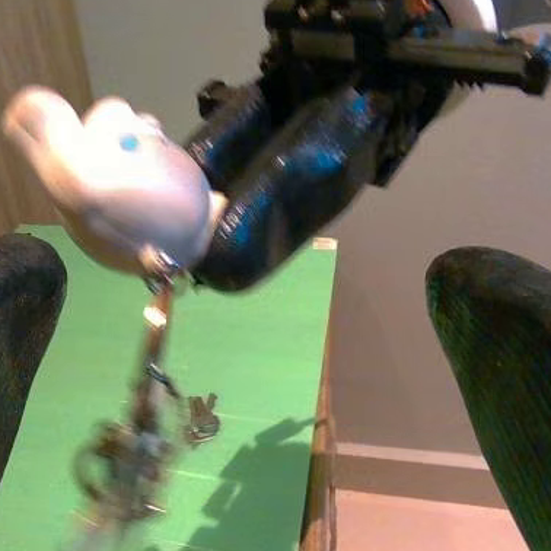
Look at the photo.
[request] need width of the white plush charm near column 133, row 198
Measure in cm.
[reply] Somewhere near 2.5cm.
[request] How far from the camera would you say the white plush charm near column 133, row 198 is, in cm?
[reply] Approximately 10.8cm.
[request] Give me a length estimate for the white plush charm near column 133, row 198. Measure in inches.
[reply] It measures roughly 1.8in.
